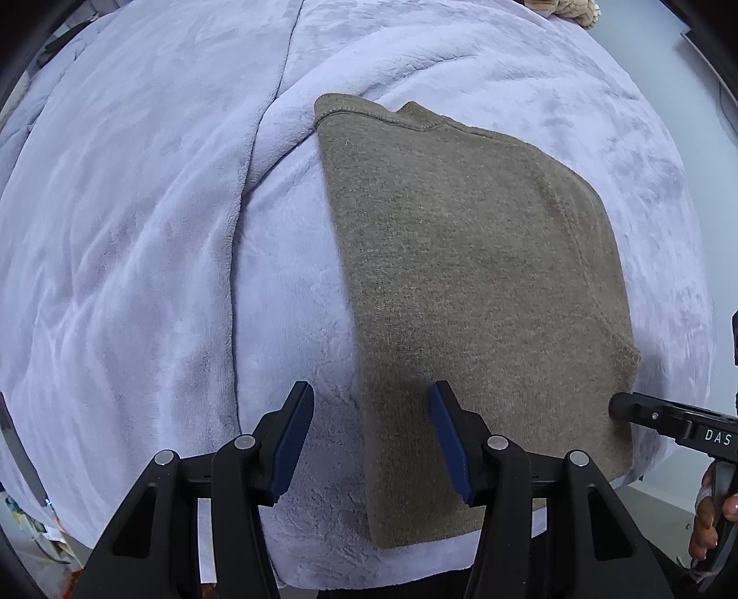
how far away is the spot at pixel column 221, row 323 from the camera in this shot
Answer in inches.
6 inches

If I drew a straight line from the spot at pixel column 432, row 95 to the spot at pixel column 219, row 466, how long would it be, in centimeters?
29 centimeters

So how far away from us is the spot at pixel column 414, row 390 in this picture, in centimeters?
14 centimeters

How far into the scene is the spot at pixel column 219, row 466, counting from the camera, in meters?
0.06 meters

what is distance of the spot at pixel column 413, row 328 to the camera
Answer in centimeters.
15 centimeters

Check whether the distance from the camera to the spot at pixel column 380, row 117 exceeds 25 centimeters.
Nope

